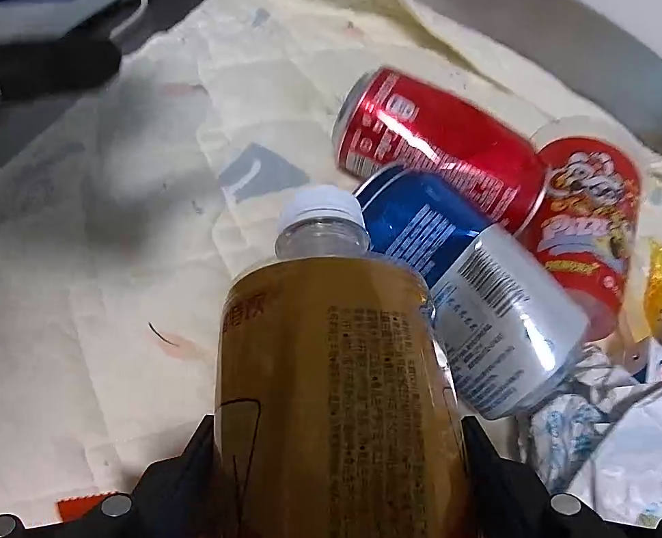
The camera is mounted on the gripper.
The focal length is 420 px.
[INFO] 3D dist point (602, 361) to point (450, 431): 11.8cm
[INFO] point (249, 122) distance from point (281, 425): 21.5cm
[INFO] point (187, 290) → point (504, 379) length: 14.0cm
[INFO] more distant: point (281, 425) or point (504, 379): point (504, 379)
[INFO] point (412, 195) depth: 16.1cm
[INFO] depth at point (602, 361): 15.6cm
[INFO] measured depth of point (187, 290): 18.5cm
